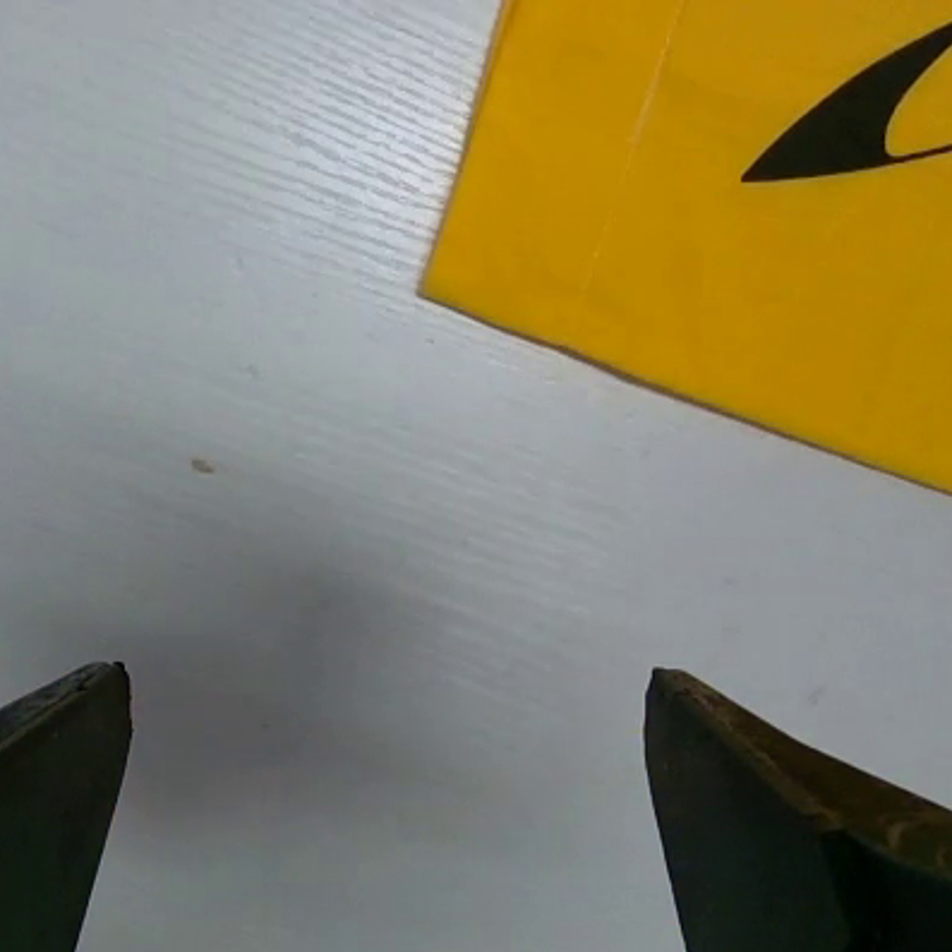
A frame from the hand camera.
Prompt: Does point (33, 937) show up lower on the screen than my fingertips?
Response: Yes.

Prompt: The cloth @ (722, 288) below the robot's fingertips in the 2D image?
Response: No.

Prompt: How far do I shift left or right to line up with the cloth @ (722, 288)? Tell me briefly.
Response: Maybe 3.5 inches to the right.

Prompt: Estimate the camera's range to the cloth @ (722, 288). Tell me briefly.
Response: Estimated at 10.1 inches.

